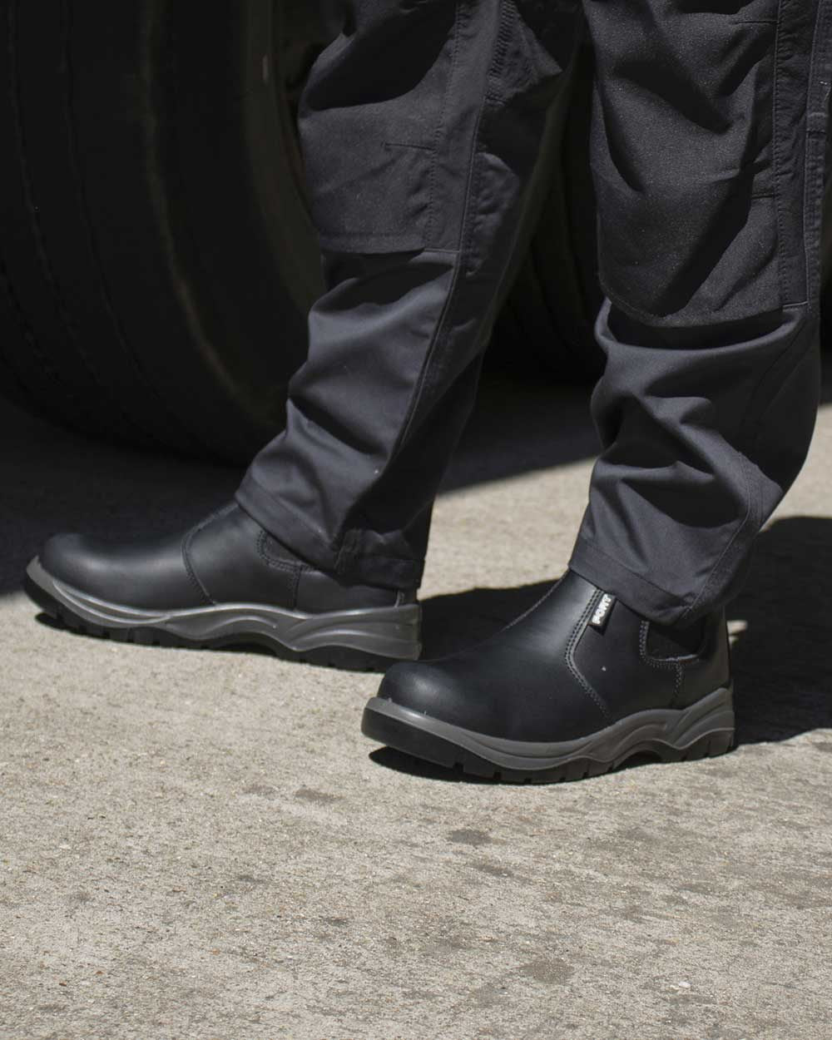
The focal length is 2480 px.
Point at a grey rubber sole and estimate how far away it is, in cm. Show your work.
Pixel: (240, 627)
Opposite edges: (27, 593), (420, 649)
Size in pixels = √((420 - 27)² + (649 - 593)²) = 397 px
True size ≈ 30.1 cm
Distance from the camera = focal length · true size / size in pixels = 2480 · 30.1 / 397 = 188.0 cm
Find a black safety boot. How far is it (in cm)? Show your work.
Pixel: (221, 594)
Opposite edges: (28, 569), (418, 625)
Size in pixels = √((418 - 28)² + (625 - 569)²) = 394 px
True size ≈ 29.9 cm
Distance from the camera = focal length · true size / size in pixels = 2480 · 29.9 / 394 = 188.2 cm
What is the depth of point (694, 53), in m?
1.58
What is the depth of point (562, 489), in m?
2.39
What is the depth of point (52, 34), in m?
2.04
